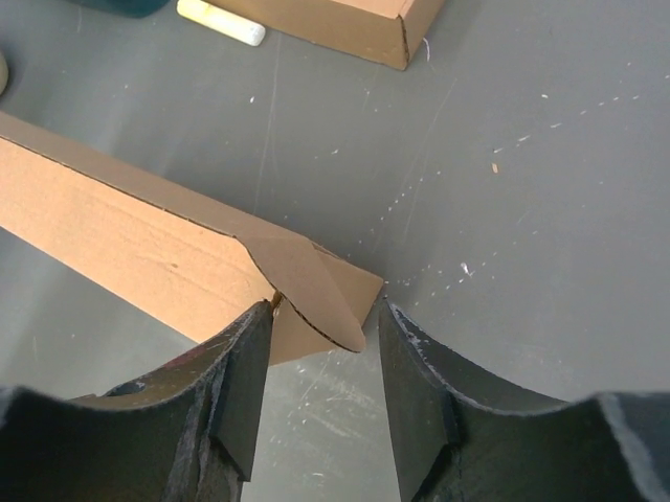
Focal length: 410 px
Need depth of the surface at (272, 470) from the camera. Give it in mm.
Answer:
345 millimeters
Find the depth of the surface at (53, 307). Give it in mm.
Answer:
437 millimeters
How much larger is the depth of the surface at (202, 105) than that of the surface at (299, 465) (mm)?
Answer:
99 millimeters
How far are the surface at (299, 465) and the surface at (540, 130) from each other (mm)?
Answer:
347 millimeters
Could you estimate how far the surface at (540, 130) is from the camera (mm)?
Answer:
343 millimeters
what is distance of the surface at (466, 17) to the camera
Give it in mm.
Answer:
381 millimeters
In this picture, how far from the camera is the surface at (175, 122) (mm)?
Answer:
444 millimeters
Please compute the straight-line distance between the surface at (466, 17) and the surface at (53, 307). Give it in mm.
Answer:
513 millimeters
